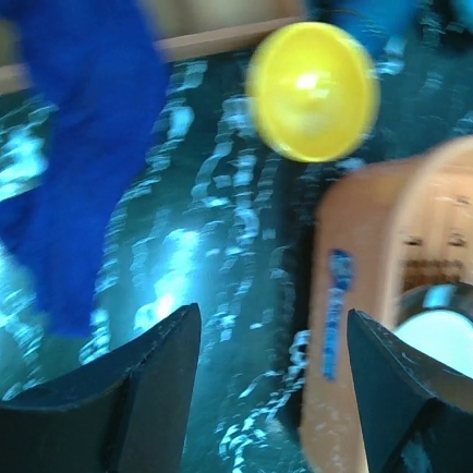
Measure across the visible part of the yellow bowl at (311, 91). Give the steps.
Real size ≈ 11.4 cm
Opposite edges: (294, 23), (331, 161)
Size in pixels = √((331 - 294)² + (161 - 23)²) = 143 px
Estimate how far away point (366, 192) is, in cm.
34.2
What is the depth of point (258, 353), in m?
0.448
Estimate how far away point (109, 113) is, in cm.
33.3
